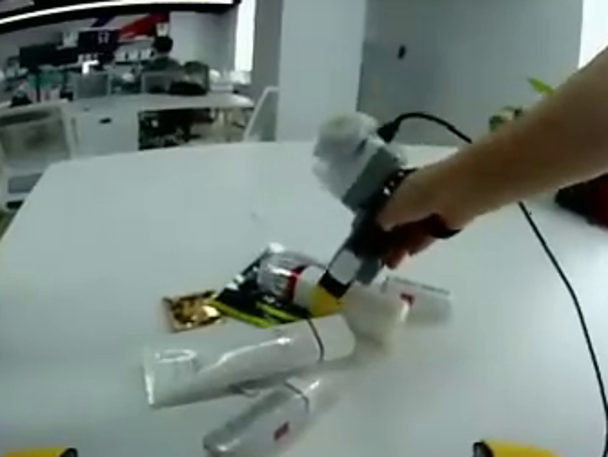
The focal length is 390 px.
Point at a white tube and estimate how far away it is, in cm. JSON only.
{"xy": [201, 365], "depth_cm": 34.1}
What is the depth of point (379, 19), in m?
3.143
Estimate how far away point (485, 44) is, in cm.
224.6
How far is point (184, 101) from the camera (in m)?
2.499
